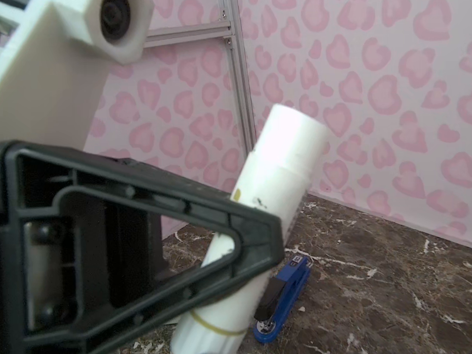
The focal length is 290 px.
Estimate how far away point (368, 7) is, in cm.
54.5
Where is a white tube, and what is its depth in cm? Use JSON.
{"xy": [274, 179], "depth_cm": 9.8}
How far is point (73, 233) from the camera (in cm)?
8.9
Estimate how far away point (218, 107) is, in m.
0.802
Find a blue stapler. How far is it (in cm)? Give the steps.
Position in the image: (286, 285)
Endpoints: (257, 340), (301, 255)
Apparent size = √((301 - 257)² + (340 - 255)²) = 96 px
Real size ≈ 14.6 cm
Distance = focal length · real size / apparent size = 290 · 14.6 / 96 = 44.1 cm
